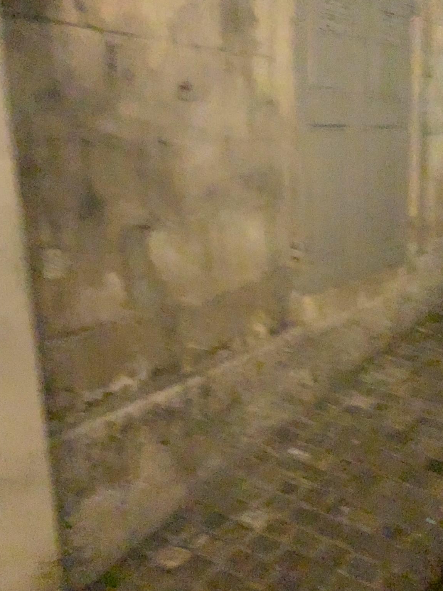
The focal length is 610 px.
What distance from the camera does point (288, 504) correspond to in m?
2.29

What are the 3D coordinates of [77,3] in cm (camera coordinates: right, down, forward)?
(-43, -87, 182)

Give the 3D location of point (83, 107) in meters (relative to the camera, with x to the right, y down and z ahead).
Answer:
(-0.42, -0.58, 1.89)

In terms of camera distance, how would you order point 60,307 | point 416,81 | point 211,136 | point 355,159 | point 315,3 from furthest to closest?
point 416,81
point 355,159
point 315,3
point 211,136
point 60,307

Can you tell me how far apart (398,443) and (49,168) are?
1.79 m

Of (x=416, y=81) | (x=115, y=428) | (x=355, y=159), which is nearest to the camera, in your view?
(x=115, y=428)

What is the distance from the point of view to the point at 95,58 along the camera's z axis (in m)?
1.90

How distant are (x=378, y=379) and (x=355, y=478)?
32.3 inches

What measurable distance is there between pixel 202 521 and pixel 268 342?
879 millimetres

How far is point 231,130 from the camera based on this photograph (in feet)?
8.02

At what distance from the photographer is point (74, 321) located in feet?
6.41

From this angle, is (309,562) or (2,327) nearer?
(2,327)

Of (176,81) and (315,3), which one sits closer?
(176,81)

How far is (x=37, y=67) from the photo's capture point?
175 centimetres

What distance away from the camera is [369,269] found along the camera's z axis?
352 cm

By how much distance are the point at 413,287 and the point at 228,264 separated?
189cm

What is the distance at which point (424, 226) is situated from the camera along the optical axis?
4052 millimetres

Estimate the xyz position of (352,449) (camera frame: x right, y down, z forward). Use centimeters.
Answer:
(55, 65, 259)

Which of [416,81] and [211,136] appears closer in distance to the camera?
[211,136]

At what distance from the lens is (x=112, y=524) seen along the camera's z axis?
215cm

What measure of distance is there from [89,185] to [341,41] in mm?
1726

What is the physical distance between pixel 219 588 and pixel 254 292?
3.94 ft

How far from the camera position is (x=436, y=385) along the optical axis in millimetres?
3045
